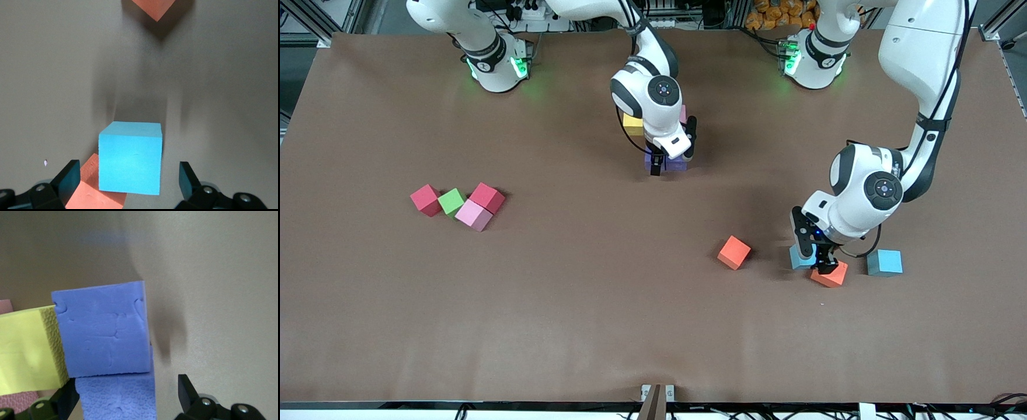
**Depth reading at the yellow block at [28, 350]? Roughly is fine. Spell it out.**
Eleven centimetres.

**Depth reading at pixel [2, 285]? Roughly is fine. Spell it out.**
Seventeen centimetres.

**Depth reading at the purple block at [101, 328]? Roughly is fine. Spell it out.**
Eleven centimetres.

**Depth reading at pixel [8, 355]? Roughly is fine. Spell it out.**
Twelve centimetres.

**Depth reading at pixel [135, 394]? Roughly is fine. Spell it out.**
Twelve centimetres.

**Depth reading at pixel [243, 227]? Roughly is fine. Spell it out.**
Fifteen centimetres.

